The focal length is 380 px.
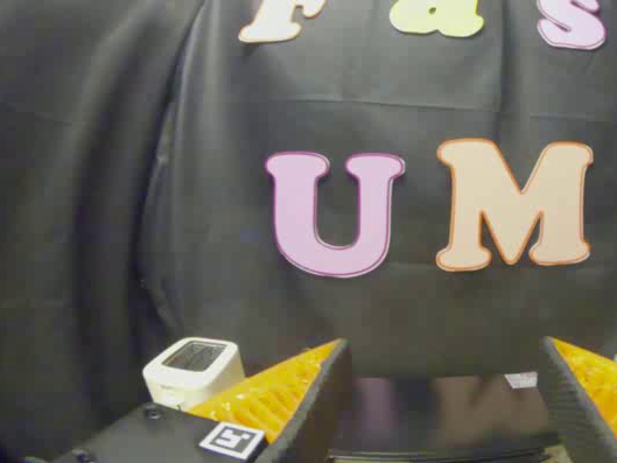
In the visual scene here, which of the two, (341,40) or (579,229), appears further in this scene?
(341,40)

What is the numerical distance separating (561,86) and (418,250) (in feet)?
1.799

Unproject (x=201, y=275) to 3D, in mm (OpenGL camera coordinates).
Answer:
(-273, -126, -923)

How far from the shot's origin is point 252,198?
875 mm

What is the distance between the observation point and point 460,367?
30.21 inches

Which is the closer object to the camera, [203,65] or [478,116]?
[478,116]

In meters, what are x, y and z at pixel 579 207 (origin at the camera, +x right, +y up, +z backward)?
(0.573, 0.051, -0.669)

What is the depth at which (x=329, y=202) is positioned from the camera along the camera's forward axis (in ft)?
2.708

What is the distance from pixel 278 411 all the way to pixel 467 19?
0.964 metres

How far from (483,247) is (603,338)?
16.12 inches

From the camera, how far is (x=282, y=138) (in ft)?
2.785

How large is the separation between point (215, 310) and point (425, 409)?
21.54 inches

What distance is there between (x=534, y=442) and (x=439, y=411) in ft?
0.626

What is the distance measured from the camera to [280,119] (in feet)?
2.788

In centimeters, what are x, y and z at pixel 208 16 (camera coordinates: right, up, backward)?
(-34.6, 64.6, -89.6)

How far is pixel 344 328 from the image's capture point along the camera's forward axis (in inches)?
32.77

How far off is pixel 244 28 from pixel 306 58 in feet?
0.750

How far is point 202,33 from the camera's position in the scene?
900 mm

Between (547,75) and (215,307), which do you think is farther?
(215,307)

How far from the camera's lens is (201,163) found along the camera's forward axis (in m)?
0.909

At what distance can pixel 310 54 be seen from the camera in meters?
0.827
